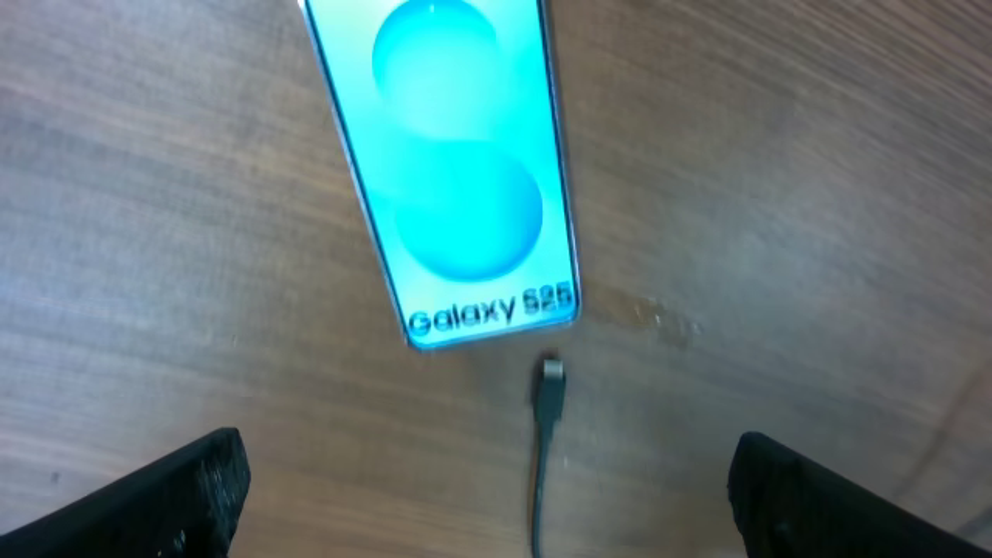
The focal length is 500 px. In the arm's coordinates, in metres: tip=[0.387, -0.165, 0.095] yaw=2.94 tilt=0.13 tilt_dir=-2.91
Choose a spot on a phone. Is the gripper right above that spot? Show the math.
Phone: pixel (436, 64)
Where the gripper would land: (463, 267)
Gap right in the picture ≈ -0.008 m
Gap up in the picture ≈ 0.069 m
Picture right, in the arm's axes = (cos(yaw), sin(yaw)) = (cos(2.94), sin(2.94)) = (-0.980, 0.200)
Picture up, in the arm's axes = (-sin(yaw), cos(yaw)) = (-0.200, -0.980)
Move = gap right × picture right + gap up × picture up = -0.008 × (-0.980, 0.200) + 0.069 × (-0.200, -0.980) = (-0.006, -0.069) m
Target = tip + move = (0.387, -0.165) + (-0.006, -0.069) = (0.381, -0.234) m
Distance to move = √((-0.006)² + (-0.069)²) = 0.069 m
Lined up (within 0.02 m)? 0.069 ≥ 0.02, so no
